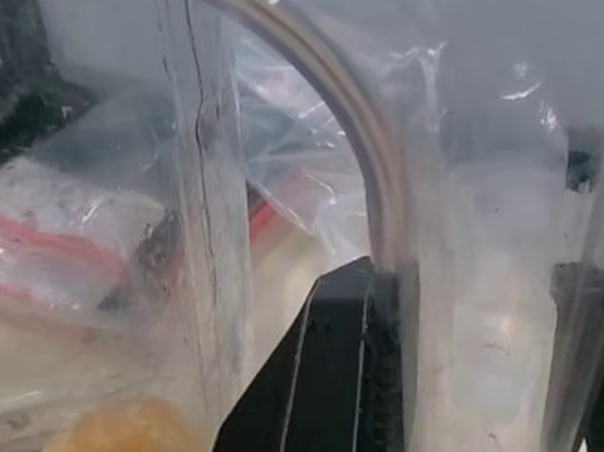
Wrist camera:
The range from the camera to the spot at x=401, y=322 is 0.07 m.
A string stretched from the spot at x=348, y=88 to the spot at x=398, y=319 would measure 0.02 m.
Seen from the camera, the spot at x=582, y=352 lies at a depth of 0.07 m.
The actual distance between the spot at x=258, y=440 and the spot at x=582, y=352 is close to 0.03 m.
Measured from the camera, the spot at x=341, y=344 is 0.07 m away.
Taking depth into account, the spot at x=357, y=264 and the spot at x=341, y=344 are 0.01 m apart.
